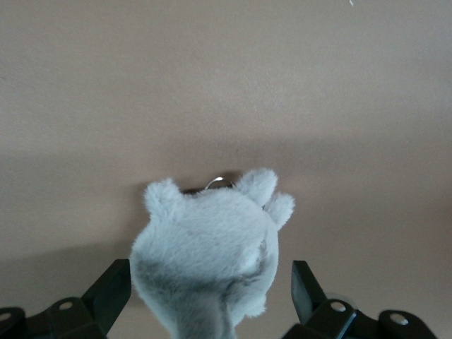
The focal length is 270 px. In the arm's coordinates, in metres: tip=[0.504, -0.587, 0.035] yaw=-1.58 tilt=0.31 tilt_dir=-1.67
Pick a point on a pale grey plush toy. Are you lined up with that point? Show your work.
Pale grey plush toy: pixel (205, 254)
Where the gripper would land: (211, 276)
Gap right in the picture ≈ -0.007 m
Gap up in the picture ≈ 0.022 m
Picture right, in the arm's axes = (cos(yaw), sin(yaw)) = (cos(-1.58), sin(-1.58)) = (-0.009, -1.000)
Picture up, in the arm's axes = (-sin(yaw), cos(yaw)) = (1.000, -0.009)
Move = gap right * picture right + gap up * picture up = -0.007 * (-0.009, -1.000) + 0.022 * (1.000, -0.009) = (0.022, 0.007) m
New position = tip + move = (0.504, -0.587) + (0.022, 0.007) = (0.526, -0.580) m
Length of the move = sqrt(0.022^2 + 0.007^2) = 0.023 m
Lined up (within 0.02 m)? 0.023 >= 0.02, so no
